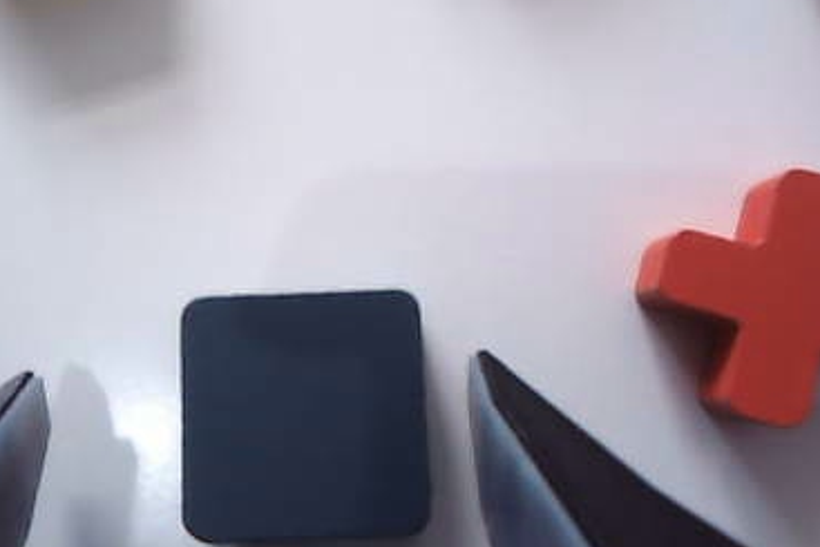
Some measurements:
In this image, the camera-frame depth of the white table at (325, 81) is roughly 15.5 cm.
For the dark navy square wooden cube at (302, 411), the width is 3.3 cm.
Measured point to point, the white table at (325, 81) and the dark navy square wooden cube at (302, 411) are 5.1 cm apart.
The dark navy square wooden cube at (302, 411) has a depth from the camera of 13.6 cm.
